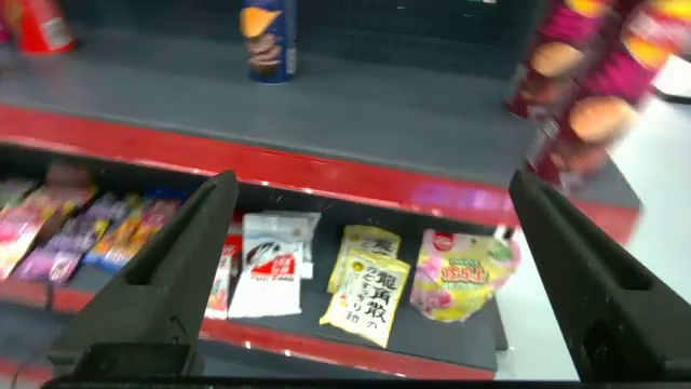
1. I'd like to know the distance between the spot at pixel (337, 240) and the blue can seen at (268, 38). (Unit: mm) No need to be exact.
Around 502 millimeters, point to point.
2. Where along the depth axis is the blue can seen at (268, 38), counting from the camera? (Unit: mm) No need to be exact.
Maybe 466 millimeters.
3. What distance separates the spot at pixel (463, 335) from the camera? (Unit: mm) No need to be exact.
704 millimeters.
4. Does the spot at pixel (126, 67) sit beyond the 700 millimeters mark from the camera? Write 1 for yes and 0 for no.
0
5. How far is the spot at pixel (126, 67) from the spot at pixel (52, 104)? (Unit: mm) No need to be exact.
My estimate is 142 millimeters.
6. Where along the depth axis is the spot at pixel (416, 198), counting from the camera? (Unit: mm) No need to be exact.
Depth: 377 millimeters.
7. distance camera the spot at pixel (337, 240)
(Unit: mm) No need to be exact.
That's 851 millimeters.
